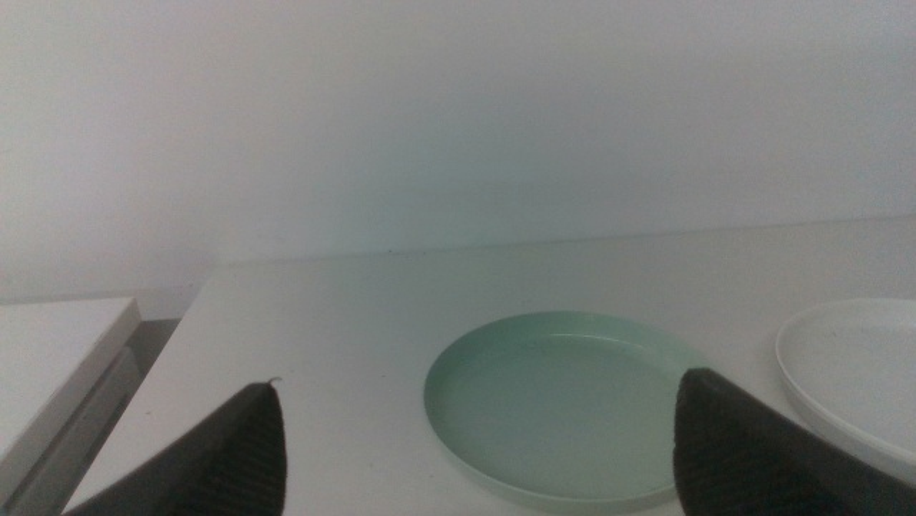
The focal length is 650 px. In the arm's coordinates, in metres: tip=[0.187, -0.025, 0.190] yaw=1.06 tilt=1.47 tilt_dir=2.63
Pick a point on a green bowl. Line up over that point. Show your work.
Green bowl: at (566, 409)
Going straight down, the gripper lands: below the image
Error right in the image ≈ 0.063 m
Error up in the image ≈ 0.234 m
Image right, in the arm's axes = (cos(yaw), sin(yaw)) = (cos(1.06), sin(1.06)) = (0.489, 0.872)
Image up, in the arm's axes = (-sin(yaw), cos(yaw)) = (-0.872, 0.489)
Move = error right × image right + error up × image up = 0.063 × (0.489, 0.872) + 0.234 × (-0.872, 0.489) = (-0.173, 0.169) m
New position = tip + move = (0.187, -0.025) + (-0.173, 0.169) = (0.014, 0.144) m
Distance to move = √((-0.173)² + 0.169²) = 0.242 m
Lined up already (within 0.02 m)? 0.242 ≥ 0.02, so no
